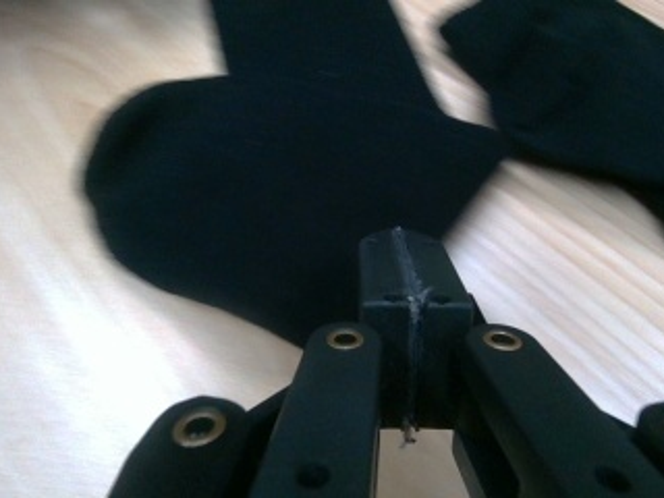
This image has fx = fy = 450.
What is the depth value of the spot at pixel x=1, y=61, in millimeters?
About 181 mm from the camera.

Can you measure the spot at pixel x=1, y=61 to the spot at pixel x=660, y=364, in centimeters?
Close to 25 cm.

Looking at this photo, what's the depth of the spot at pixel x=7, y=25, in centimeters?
19 cm, roughly.

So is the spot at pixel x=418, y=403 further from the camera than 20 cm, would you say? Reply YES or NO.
NO

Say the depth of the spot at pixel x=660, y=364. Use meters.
0.12 m from the camera.

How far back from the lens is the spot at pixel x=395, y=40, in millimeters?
Roughly 174 mm.

